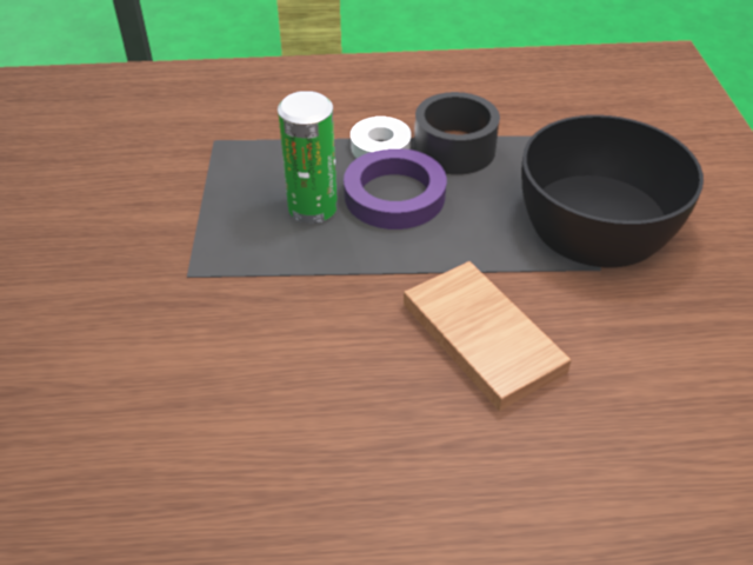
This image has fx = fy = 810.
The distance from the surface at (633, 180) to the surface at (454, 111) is 22.2 centimetres.
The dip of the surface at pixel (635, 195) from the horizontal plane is 1°.
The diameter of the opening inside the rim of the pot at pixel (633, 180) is 17.0 centimetres.
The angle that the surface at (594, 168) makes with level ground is 67°.
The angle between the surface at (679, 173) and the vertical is 9°.
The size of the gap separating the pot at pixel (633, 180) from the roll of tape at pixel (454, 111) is 5.9 centimetres.
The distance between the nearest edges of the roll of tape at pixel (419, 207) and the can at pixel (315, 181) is 1.0 centimetres.
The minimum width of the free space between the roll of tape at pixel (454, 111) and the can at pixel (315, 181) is 12.0 centimetres.
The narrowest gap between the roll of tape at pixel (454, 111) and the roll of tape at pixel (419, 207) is 0.8 centimetres.
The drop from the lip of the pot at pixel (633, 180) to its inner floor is 6.8 centimetres.
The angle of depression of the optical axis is 46°.
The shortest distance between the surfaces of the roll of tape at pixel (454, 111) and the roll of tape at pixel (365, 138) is 0.4 centimetres.
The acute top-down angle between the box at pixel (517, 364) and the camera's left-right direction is 58°.
